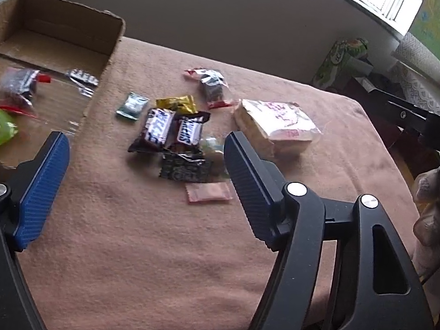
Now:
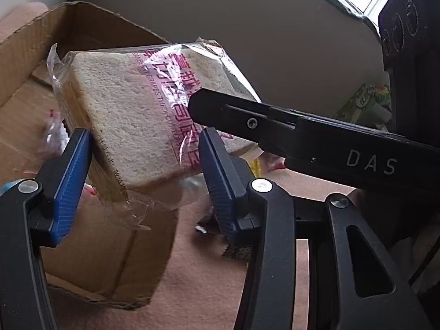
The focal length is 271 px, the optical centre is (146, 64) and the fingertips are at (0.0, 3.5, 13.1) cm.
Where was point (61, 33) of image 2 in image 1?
[15, 19]
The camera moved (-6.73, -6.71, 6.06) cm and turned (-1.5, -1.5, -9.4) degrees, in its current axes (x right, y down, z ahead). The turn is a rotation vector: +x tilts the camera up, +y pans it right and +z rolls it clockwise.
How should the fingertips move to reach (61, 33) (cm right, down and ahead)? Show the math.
In image 1: (15, 19)
Lens distortion: too large to triangulate
Depth by eye ~ 30.3 cm
Right of the camera ~ -10.0 cm
Down from the camera ~ -3.5 cm
Offset = (right, down, depth) - fingertips = (-10.0, -3.5, 30.3) - (0.0, 3.5, 13.1) = (-10.0, -7.0, 17.2) cm
Between the fingers? no
